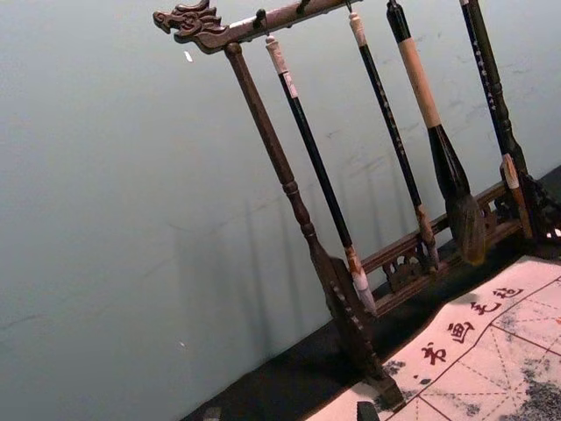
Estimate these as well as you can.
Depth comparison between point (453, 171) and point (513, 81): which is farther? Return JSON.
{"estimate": "point (513, 81)"}

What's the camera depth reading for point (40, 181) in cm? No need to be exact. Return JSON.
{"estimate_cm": 32}

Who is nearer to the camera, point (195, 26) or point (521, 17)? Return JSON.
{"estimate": "point (195, 26)"}

